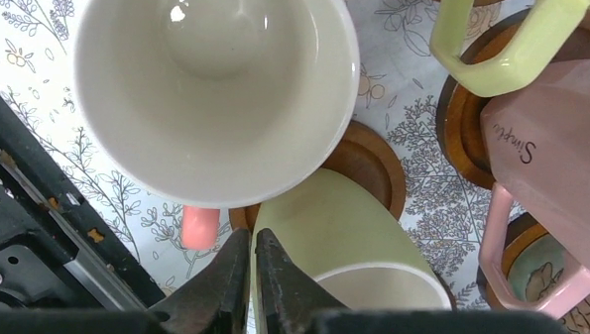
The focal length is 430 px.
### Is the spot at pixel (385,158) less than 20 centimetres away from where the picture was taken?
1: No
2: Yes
1

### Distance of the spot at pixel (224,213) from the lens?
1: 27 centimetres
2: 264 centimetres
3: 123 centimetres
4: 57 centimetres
1

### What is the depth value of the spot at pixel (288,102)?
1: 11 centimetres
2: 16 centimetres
2

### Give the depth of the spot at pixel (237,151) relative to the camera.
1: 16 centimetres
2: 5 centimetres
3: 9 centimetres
1

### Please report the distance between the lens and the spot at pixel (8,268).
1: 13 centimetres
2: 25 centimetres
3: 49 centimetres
2

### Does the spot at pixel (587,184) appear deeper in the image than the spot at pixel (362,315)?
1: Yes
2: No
1

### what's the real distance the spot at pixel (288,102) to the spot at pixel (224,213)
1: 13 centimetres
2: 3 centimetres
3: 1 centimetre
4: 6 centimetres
1

